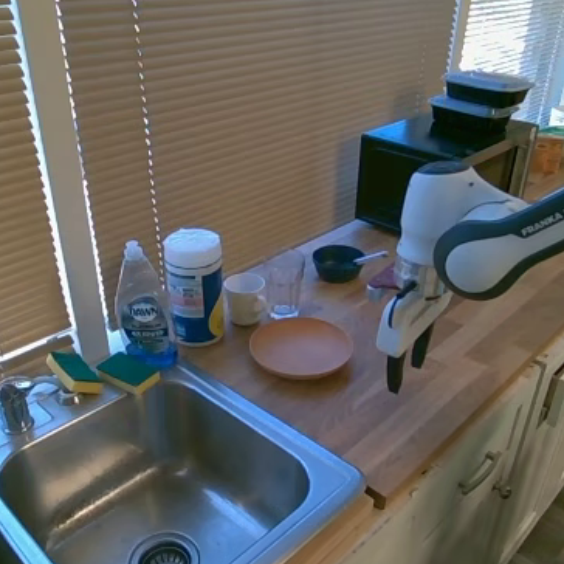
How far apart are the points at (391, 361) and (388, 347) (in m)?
0.068
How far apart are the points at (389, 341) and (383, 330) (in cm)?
1.7
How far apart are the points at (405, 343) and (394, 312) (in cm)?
6.2
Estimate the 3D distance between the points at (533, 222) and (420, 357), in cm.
37.7
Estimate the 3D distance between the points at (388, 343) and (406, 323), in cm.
3.9
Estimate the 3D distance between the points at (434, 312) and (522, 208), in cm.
21.8
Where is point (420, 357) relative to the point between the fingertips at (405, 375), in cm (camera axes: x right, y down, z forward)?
2.9, -2.9, 1.6
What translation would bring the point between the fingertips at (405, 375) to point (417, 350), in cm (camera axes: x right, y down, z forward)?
2.4, -3.9, 1.4
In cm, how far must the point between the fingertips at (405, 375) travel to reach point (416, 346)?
5.3
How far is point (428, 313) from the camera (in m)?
0.933
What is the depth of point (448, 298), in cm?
99.2
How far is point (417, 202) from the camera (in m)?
0.829
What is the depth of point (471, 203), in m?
0.814
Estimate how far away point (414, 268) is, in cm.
86.8
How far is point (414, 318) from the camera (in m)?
0.895
